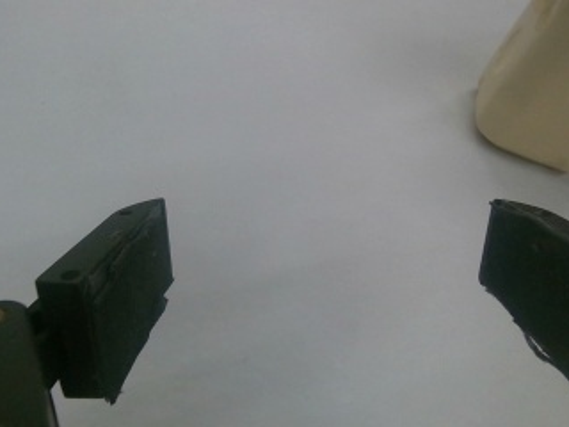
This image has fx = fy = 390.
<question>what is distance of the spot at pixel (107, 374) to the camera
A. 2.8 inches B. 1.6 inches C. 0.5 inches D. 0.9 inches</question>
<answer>A</answer>
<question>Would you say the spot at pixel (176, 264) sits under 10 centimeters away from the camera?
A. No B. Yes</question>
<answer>A</answer>
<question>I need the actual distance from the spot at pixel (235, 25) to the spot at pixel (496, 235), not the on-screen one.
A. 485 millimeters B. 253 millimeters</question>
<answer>B</answer>
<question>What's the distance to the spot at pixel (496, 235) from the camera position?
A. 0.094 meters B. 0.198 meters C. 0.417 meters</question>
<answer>A</answer>
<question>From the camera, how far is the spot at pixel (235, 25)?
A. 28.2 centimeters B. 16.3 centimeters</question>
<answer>A</answer>
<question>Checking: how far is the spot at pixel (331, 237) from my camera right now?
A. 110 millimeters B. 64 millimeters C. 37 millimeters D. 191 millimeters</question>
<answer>D</answer>
